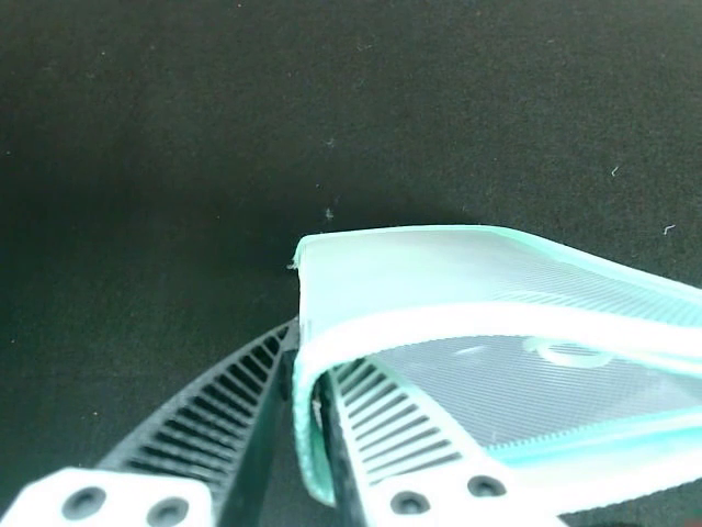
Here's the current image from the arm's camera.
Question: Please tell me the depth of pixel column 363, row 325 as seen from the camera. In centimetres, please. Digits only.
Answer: 11.0

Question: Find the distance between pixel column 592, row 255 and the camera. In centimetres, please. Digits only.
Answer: 24.9

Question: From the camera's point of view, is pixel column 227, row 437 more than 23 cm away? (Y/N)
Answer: N.

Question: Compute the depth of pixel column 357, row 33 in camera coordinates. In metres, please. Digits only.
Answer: 0.249

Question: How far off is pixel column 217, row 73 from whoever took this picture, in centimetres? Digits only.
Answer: 24.9

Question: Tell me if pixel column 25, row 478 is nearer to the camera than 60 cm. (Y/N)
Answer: Y.

